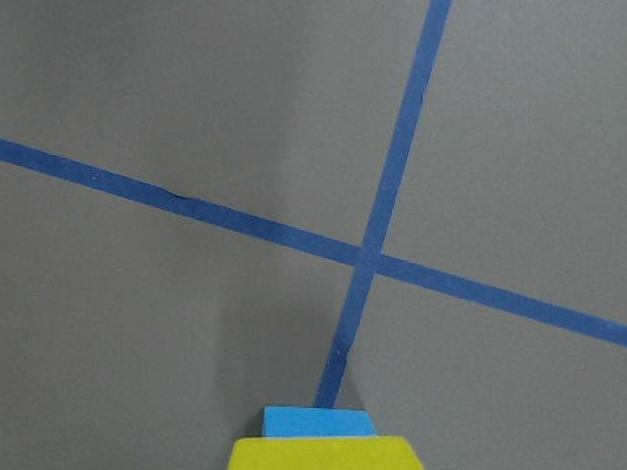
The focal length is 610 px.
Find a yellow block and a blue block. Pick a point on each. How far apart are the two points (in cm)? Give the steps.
Yellow block: pixel (323, 461), depth ≈ 16.2 cm
Blue block: pixel (281, 420), depth ≈ 27.6 cm
Difference in the image plane ≈ 3.7 cm
Depth difference = 27.6 − 16.2 = 11.4 cm
Distance = √(difference in the image plane² + depth difference²) = √(3.7² + 11.4²) = 12.0 cm
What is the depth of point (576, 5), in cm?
29.7
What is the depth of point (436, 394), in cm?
29.5
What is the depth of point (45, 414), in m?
0.288
